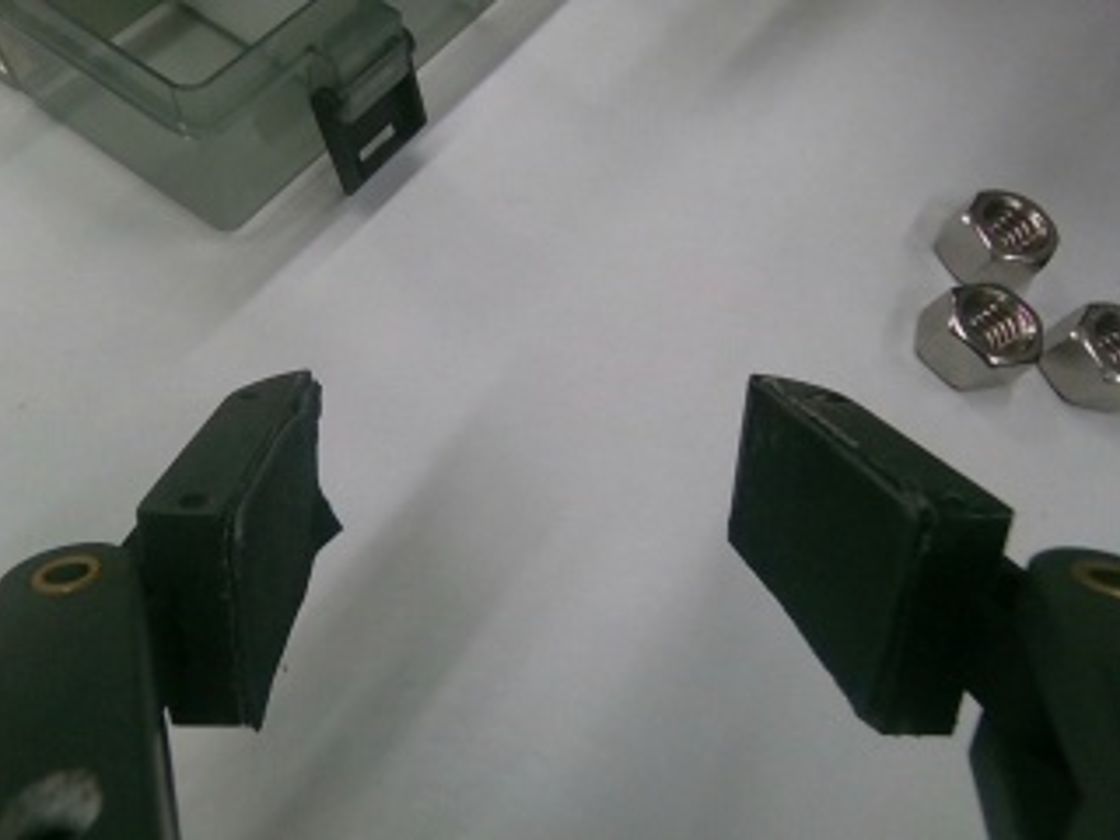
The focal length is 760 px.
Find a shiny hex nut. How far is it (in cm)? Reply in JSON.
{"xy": [999, 236], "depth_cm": 17.3}
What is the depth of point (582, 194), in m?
0.182
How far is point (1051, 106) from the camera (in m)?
0.210
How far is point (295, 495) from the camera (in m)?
0.091
